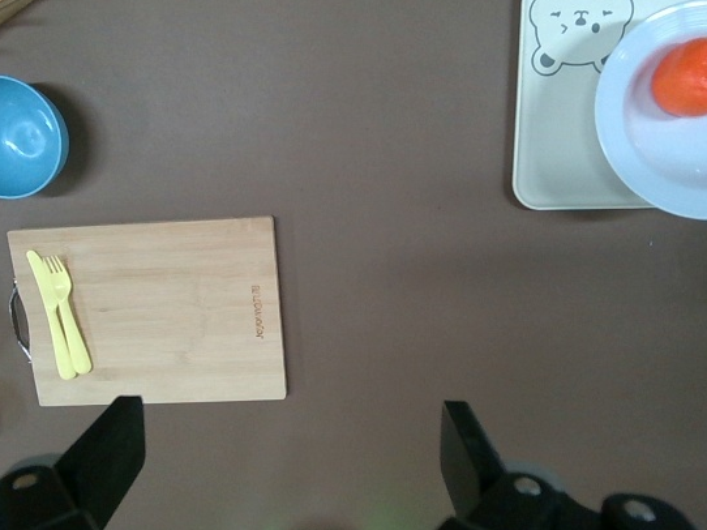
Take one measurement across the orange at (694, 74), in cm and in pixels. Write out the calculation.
Real span: about 7.9 cm
Edges: (694, 39), (694, 115)
Span in the image = 115 - 39 = 76 px
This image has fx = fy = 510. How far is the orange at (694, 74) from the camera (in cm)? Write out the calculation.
Distance from the camera = focal length * real span / span in the image = 510 * 7.9 / 76 = 53.0 cm
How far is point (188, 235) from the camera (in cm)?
61.6
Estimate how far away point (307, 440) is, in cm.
67.8
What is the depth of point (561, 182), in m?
0.60
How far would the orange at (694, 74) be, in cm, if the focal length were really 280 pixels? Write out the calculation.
Distance from the camera = focal length * real span / span in the image = 280 * 7.9 / 76 = 29.1 cm
